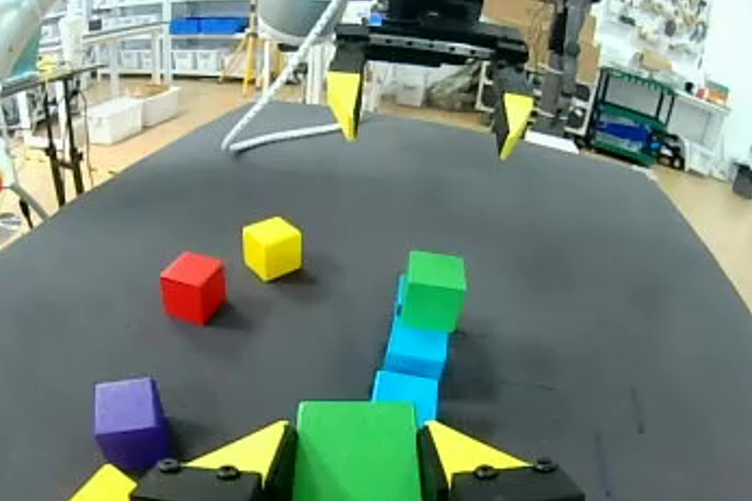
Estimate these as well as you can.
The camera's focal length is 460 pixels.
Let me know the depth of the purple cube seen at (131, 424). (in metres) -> 0.164m
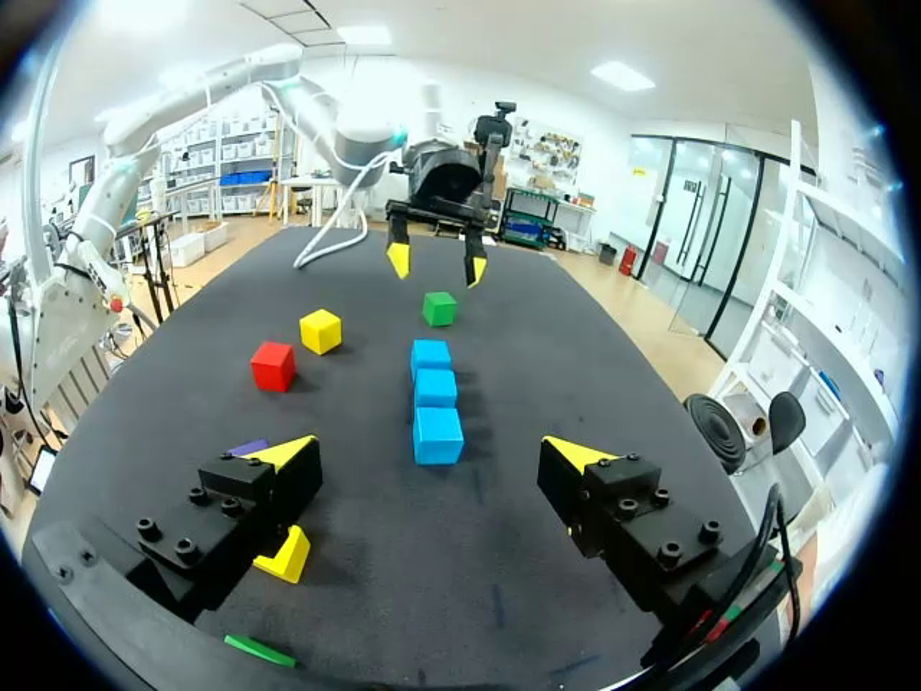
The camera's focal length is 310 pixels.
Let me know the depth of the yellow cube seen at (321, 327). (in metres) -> 0.273m
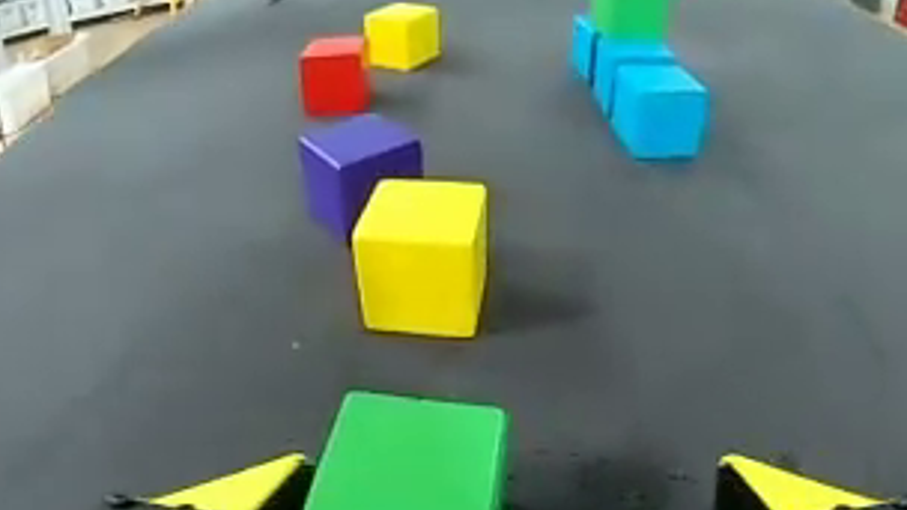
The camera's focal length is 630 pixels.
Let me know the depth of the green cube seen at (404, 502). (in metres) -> 0.089m
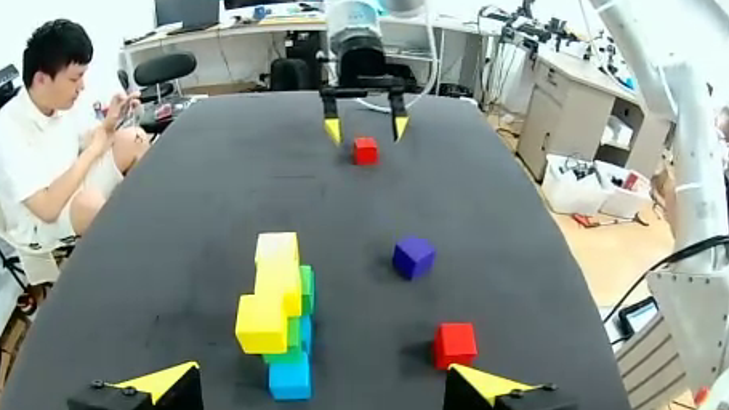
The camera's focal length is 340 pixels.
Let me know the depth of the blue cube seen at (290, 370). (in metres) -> 0.247m
